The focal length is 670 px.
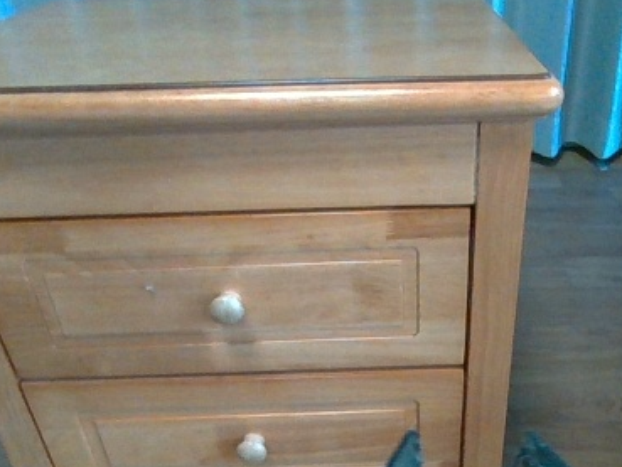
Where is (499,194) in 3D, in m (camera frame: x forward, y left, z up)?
(0.469, -0.134, 0.028)

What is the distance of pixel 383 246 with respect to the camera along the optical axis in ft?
1.632

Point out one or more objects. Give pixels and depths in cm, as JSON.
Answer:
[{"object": "drawer", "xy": [115, 297], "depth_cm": 53.6}]

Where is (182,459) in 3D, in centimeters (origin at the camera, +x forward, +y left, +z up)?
(61.7, 11.7, -20.7)

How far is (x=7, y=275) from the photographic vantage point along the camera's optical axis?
53.3 centimetres

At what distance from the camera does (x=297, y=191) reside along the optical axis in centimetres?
48.0

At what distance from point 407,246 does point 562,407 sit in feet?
1.616

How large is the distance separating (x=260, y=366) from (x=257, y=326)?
41 mm

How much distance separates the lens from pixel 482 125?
17.59 inches

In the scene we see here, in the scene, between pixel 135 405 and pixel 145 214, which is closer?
pixel 145 214

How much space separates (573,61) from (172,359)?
1.305 m

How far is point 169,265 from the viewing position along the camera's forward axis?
520 mm

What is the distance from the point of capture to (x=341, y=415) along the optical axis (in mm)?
579

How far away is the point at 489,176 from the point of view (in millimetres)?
463

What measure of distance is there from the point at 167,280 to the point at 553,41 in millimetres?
1253

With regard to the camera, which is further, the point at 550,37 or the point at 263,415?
the point at 550,37

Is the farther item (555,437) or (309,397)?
(555,437)

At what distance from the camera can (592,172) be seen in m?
1.566
